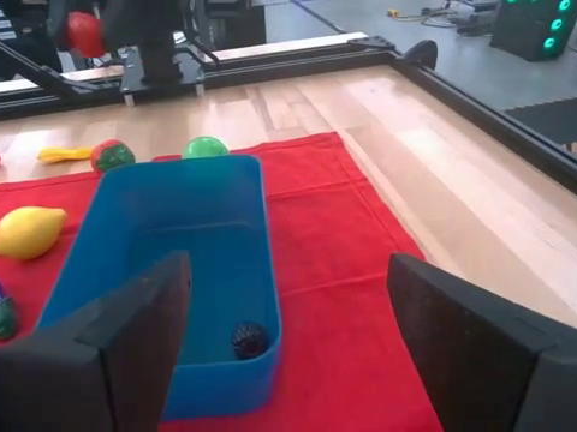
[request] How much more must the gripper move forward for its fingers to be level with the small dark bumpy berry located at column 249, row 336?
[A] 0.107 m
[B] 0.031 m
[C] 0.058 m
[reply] [A] 0.107 m
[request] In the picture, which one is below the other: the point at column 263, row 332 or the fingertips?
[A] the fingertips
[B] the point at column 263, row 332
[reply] [B] the point at column 263, row 332
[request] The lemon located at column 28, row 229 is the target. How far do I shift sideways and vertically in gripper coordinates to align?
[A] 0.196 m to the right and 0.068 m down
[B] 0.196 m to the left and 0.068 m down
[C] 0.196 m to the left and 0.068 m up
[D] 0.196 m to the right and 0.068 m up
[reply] [B] 0.196 m to the left and 0.068 m down
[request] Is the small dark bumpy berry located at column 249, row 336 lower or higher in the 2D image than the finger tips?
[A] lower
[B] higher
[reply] [A] lower
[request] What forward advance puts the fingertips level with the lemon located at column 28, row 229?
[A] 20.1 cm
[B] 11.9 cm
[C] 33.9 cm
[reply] [A] 20.1 cm
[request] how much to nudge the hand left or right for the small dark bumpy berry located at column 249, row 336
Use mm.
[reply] 12 mm to the left
